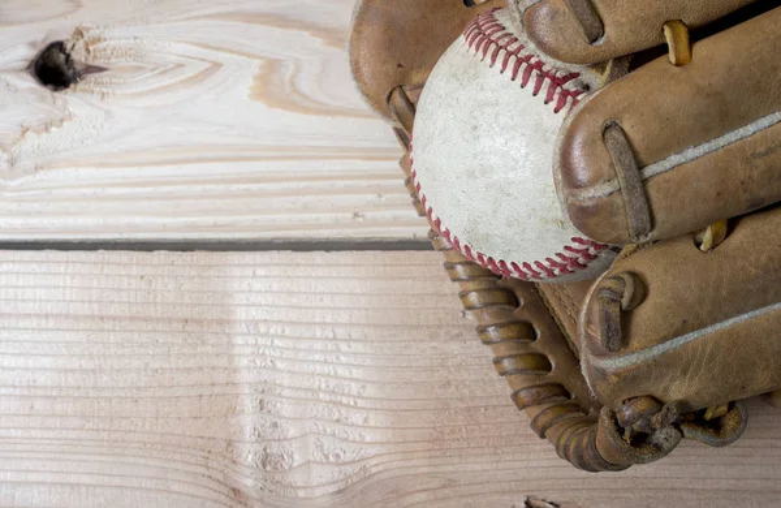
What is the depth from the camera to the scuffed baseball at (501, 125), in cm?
50.4
